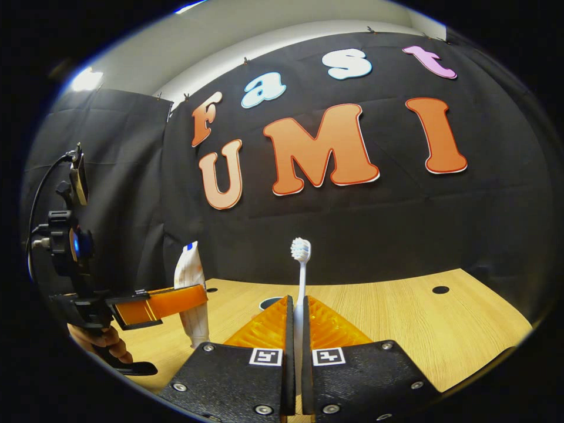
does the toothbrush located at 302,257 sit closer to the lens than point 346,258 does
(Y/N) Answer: Y
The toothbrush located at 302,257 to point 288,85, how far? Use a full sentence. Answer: The vector from the toothbrush located at 302,257 to point 288,85 has a length of 77.0 cm.
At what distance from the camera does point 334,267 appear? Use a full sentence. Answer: The depth of point 334,267 is 61.8 cm.
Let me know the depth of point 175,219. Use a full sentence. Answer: The camera sees point 175,219 at a depth of 91.3 cm.
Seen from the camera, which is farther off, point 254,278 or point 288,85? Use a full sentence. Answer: Measured from the camera, the farther of point 254,278 and point 288,85 is point 254,278.
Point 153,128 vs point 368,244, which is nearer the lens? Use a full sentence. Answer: Comparing point 153,128 with point 368,244, the nearer to the camera is point 368,244.
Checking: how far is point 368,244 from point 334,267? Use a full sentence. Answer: A string stretched from point 368,244 to point 334,267 would measure 15.7 cm.
